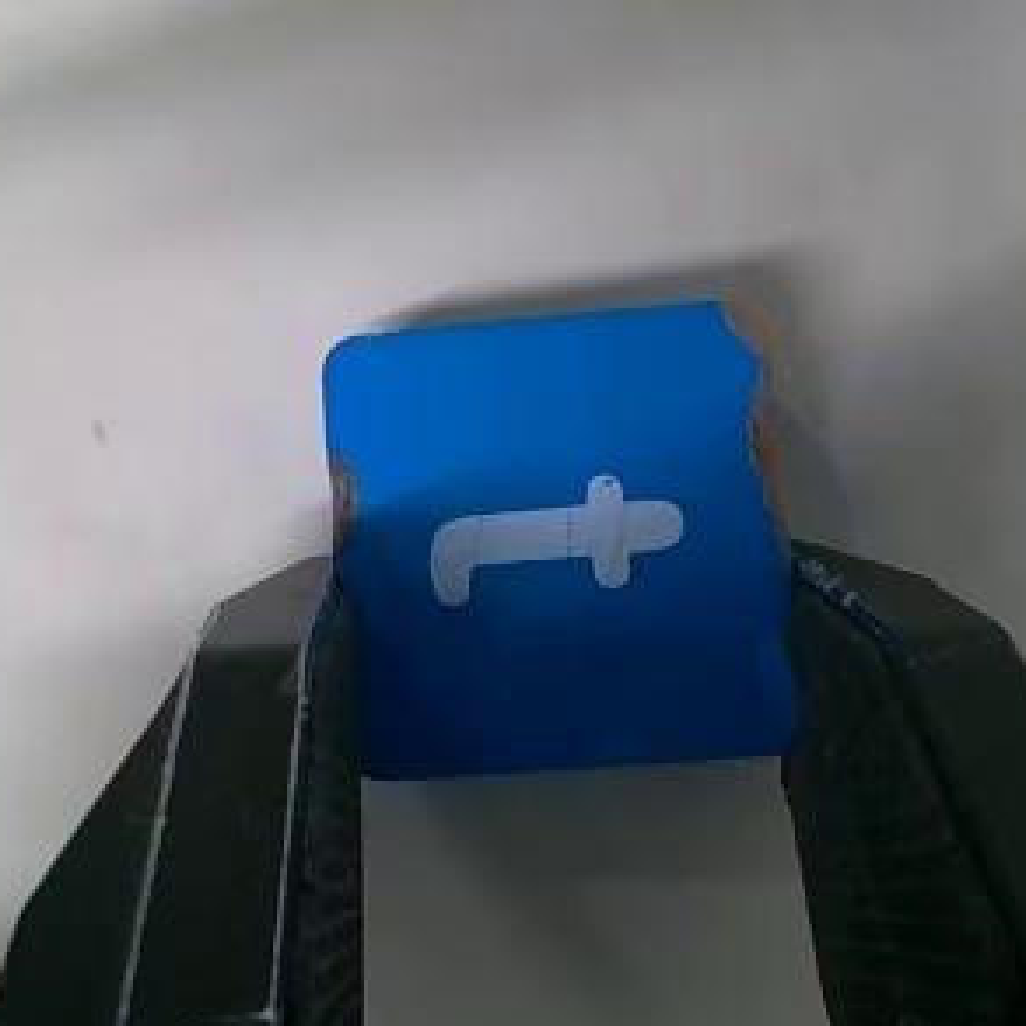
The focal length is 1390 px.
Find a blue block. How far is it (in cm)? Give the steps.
Pixel: (562, 537)
Endpoints: (542, 321), (579, 764)
Apparent span = sqrt((579 - 542)^2 + (764 - 321)^2) = 445 px
Real span: about 2.9 cm
Distance from the camera = focal length * real span / apparent span = 1390 * 2.9 / 445 = 9.1 cm
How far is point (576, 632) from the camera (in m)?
0.090
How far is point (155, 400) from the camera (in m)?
0.112
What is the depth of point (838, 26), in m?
0.113
